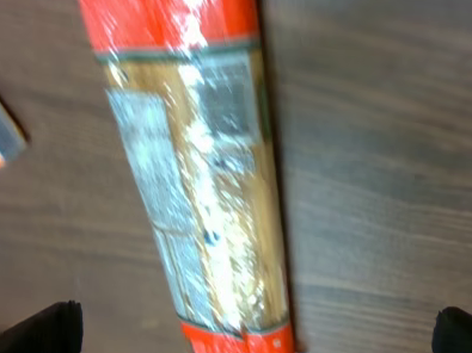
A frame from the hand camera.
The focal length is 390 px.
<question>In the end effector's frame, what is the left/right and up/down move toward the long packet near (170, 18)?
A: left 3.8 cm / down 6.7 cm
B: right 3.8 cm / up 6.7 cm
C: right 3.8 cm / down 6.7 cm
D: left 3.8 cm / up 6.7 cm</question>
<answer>D</answer>
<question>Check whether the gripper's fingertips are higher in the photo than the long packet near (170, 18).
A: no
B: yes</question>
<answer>A</answer>
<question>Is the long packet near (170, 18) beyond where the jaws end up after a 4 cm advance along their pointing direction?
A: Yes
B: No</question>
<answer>A</answer>
